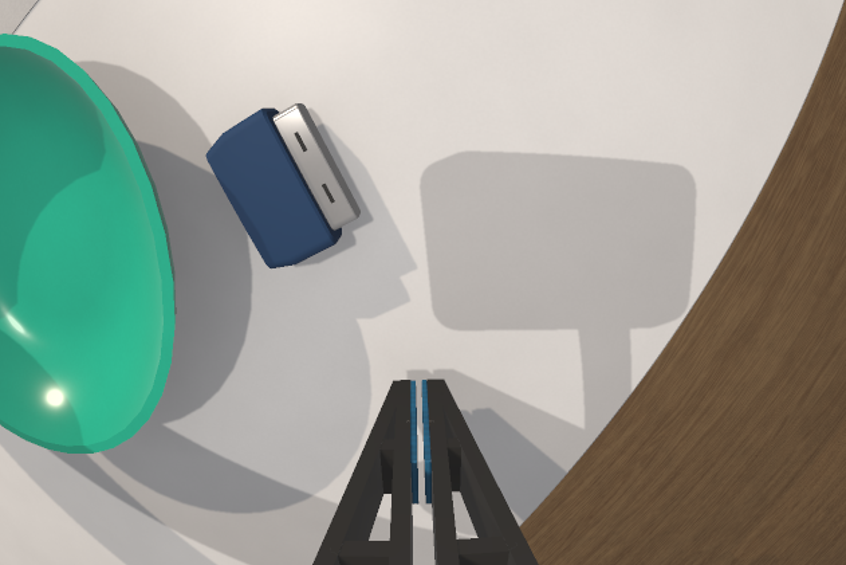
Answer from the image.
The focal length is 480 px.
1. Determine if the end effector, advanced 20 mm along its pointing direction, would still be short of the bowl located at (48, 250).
no
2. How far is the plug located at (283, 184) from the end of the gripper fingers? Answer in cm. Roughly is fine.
Estimated at 6 cm.
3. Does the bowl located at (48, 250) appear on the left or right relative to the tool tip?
The answer is left.
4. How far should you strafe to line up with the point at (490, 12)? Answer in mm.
I'd say 17 mm right.
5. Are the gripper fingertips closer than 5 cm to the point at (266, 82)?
no
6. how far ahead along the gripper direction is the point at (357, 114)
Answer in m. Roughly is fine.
Around 0.01 m forward.
